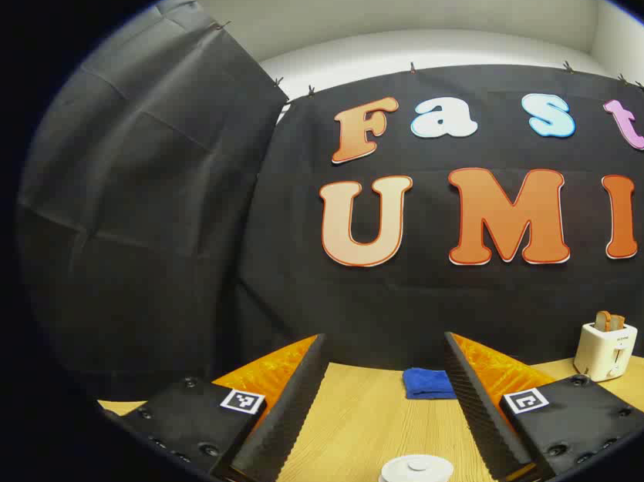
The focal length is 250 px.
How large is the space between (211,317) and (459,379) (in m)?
0.809

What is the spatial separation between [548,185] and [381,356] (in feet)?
2.564

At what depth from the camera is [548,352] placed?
0.412 metres

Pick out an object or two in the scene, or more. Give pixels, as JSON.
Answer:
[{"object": "toaster", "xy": [606, 350]}, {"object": "white round teacup lid", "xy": [416, 475]}, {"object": "wooden table", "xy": [359, 421]}]

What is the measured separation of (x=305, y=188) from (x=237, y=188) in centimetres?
27.0

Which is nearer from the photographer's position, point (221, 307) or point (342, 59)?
point (221, 307)

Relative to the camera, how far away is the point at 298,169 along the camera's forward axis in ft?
3.143

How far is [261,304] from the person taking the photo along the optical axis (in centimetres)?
88.2

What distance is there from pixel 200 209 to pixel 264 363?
2.441 ft

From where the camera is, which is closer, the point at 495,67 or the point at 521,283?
the point at 521,283

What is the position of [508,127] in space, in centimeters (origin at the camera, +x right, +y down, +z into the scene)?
(59.9, -44.2, 56.5)

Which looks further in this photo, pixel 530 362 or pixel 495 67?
pixel 495 67

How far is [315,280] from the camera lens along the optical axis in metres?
0.802

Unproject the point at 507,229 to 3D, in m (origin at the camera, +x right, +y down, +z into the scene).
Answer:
(0.493, -0.030, 0.527)

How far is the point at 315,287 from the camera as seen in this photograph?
79.7cm

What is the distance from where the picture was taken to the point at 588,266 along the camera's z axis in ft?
1.219

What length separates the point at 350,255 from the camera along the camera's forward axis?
760 mm

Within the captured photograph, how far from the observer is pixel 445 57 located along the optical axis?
838 mm
